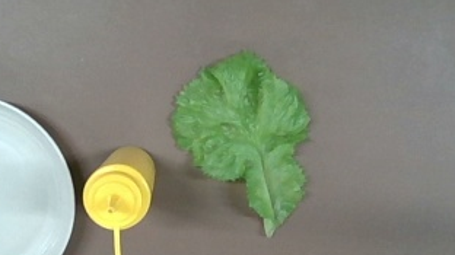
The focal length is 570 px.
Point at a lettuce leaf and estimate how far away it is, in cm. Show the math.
Position in the image: (241, 123)
Opposite edges: (196, 78), (304, 184)
Apparent size = √((304 − 196)² + (184 − 78)²) = 151 px
Real size ≈ 14.1 cm
Depth = focal length × real size ÷ apparent size = 570 × 14.1 ÷ 151 = 53.2 cm
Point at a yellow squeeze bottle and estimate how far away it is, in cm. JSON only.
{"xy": [118, 190], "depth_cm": 38.6}
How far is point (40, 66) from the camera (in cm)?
52.6
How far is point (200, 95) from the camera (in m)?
0.521
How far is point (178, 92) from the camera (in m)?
0.529
